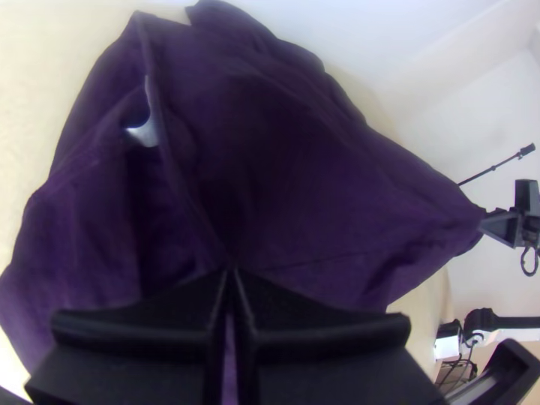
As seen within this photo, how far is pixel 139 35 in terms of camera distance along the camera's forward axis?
0.172 meters

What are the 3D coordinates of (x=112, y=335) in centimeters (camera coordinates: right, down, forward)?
(-2.6, 2.3, 3.4)

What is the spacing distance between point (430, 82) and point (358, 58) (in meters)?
0.571

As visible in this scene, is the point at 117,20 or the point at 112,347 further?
the point at 117,20

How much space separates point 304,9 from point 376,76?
57.4 centimetres

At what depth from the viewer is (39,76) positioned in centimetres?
11.2

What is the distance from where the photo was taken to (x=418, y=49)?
780 millimetres

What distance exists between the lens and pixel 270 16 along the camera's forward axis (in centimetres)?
45.2

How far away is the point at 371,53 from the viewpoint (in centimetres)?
72.9

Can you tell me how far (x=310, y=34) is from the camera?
55.4 centimetres

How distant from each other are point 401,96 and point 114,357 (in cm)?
144.1

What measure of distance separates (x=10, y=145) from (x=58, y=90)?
2.16 inches

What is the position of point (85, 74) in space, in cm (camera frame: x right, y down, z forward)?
(-13.3, -9.9, 14.0)

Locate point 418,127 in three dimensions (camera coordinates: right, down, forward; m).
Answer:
(1.138, -0.550, 1.658)

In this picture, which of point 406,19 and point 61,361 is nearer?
point 61,361

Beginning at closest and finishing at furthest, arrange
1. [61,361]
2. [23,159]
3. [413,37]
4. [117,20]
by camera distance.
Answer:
[61,361]
[23,159]
[117,20]
[413,37]

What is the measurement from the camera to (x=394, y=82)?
3.264 feet

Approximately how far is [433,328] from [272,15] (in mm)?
744

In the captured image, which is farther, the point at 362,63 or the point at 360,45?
the point at 362,63

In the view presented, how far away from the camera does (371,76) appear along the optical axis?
896 mm

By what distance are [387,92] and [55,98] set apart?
4.208 feet

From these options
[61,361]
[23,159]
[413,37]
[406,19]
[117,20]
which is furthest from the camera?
[413,37]

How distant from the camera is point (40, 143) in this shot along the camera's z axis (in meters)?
0.106
